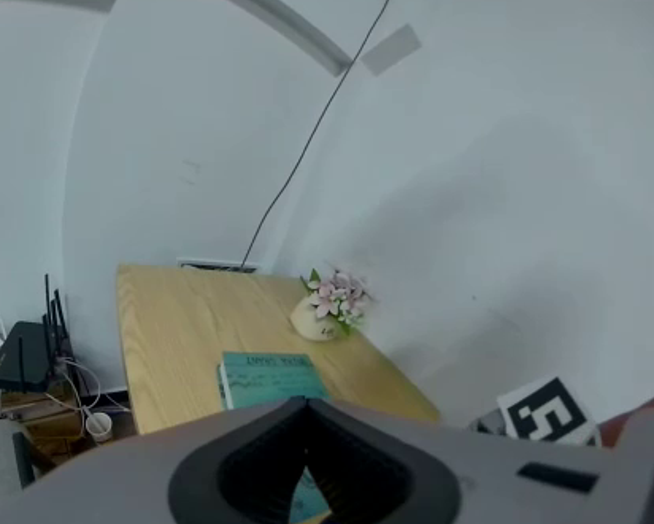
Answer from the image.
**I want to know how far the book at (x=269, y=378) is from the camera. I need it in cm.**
34.2

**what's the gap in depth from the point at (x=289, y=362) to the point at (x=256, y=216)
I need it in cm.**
39.1

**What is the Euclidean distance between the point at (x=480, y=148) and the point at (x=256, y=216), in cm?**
68.8

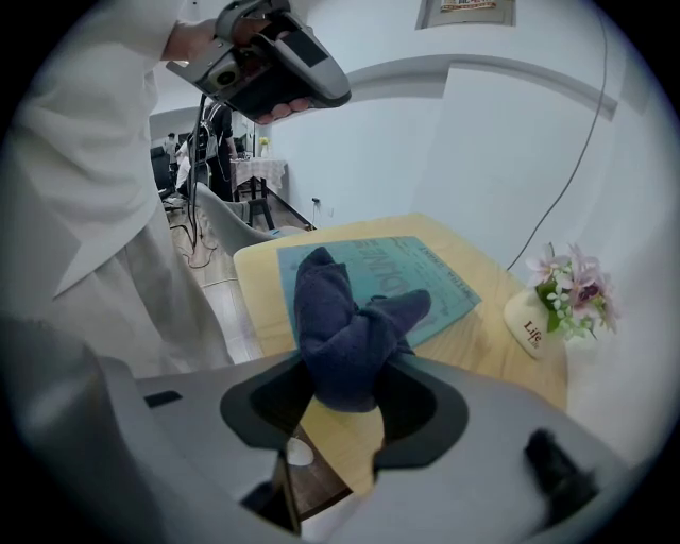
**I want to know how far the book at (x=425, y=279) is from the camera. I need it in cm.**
20.7

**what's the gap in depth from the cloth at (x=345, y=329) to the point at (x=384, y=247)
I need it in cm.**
16.0

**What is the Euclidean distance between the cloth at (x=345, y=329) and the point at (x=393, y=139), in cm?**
103.1

